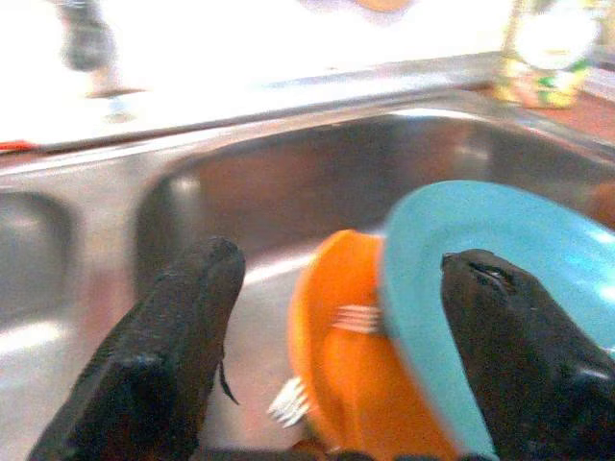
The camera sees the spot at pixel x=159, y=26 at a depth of 358 mm.
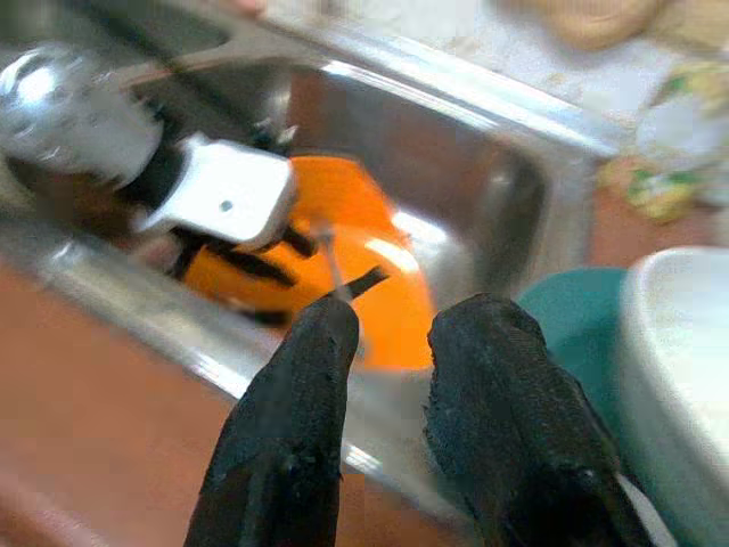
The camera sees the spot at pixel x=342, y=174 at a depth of 465 mm.
